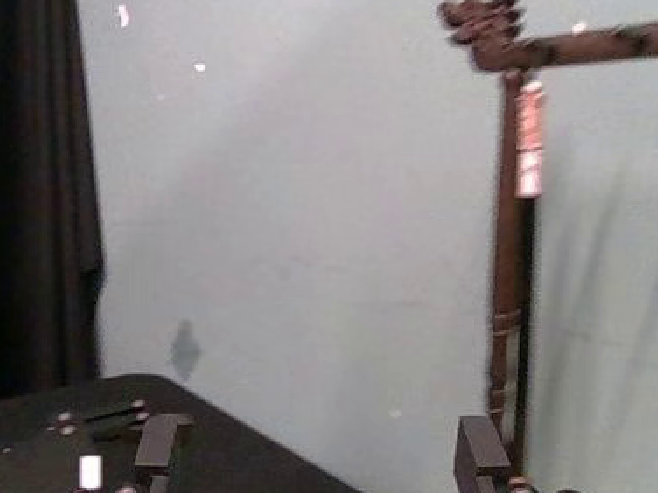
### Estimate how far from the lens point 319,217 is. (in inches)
Approximately 24 inches.

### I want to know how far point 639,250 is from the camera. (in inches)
About 16 inches from the camera.

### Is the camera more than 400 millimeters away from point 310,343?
yep

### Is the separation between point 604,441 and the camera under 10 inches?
nope

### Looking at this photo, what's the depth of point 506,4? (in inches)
Point 506,4 sits about 13 inches away.

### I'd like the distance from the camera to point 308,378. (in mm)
Point 308,378 sits about 648 millimeters away.

